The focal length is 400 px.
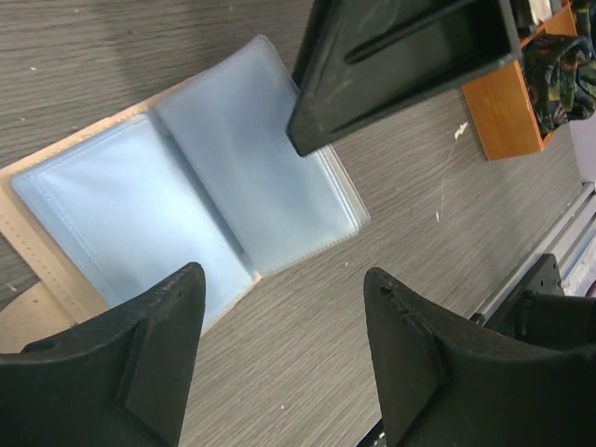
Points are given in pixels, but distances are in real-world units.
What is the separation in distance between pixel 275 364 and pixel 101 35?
0.180 metres

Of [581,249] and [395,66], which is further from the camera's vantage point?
[581,249]

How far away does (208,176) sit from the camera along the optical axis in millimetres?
181

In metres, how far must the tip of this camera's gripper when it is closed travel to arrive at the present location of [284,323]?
0.082

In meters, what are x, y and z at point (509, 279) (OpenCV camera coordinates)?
(0.210, 0.056, 0.401)

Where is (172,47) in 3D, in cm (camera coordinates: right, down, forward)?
(-6.0, -8.5, 19.2)

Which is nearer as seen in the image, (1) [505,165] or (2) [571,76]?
(2) [571,76]

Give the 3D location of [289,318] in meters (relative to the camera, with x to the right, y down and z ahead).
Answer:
(-0.005, 0.053, 0.225)

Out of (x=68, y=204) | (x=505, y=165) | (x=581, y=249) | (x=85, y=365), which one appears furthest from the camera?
(x=581, y=249)

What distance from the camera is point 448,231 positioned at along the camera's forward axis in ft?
1.096

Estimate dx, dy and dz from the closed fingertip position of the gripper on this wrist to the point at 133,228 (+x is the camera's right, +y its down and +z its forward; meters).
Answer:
(-0.065, -0.017, 0.021)

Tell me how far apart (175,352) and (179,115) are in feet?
0.341

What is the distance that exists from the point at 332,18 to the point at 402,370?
110 millimetres

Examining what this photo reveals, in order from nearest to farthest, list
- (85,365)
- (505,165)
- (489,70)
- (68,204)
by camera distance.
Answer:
(85,365) → (489,70) → (68,204) → (505,165)

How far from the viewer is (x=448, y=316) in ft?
0.310

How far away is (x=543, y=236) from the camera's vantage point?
45.9 centimetres

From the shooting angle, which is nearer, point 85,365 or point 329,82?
point 85,365

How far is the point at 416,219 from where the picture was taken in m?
0.308

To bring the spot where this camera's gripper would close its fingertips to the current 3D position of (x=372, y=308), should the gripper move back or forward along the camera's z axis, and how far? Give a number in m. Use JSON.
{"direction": "back", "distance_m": 0.019}

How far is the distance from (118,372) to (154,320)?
0.75 inches

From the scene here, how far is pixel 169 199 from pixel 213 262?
0.036m

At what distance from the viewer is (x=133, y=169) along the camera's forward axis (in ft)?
0.559

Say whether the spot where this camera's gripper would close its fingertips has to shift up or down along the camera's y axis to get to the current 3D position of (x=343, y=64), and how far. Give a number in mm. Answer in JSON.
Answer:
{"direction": "up", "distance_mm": 73}

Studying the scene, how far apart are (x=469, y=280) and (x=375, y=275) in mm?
255

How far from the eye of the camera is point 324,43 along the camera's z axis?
13.4 cm

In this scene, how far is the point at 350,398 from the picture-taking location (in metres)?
0.251

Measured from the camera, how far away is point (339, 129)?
0.145 meters
